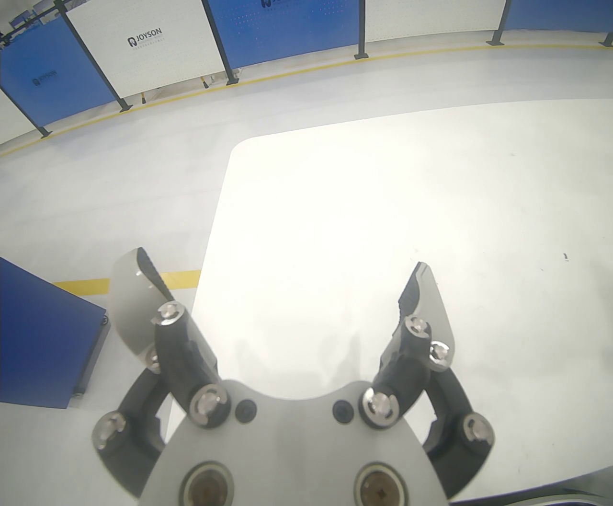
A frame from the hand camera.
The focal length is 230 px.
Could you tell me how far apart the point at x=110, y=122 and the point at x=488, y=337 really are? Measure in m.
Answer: about 3.90 metres
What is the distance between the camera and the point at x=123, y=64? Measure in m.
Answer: about 2.45 metres
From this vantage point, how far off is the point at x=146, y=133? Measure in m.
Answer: about 2.28 metres
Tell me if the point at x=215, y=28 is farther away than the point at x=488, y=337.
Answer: yes
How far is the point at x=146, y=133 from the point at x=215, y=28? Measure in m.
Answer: about 1.30 metres
